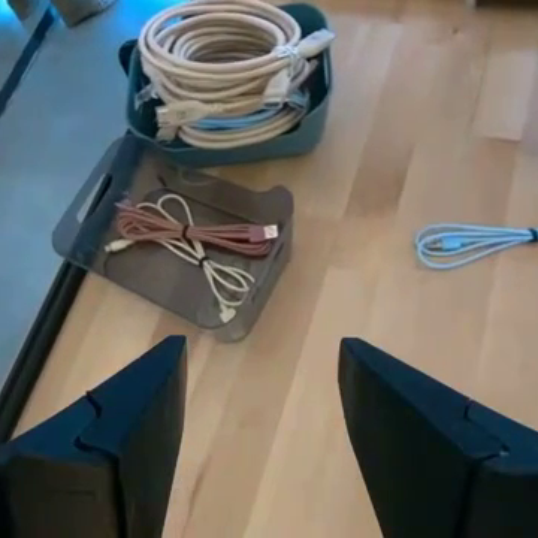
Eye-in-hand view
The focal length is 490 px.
1. Determine whether the teal bin located at <296, 142> is within 20cm of the end-effector fingertips.
No
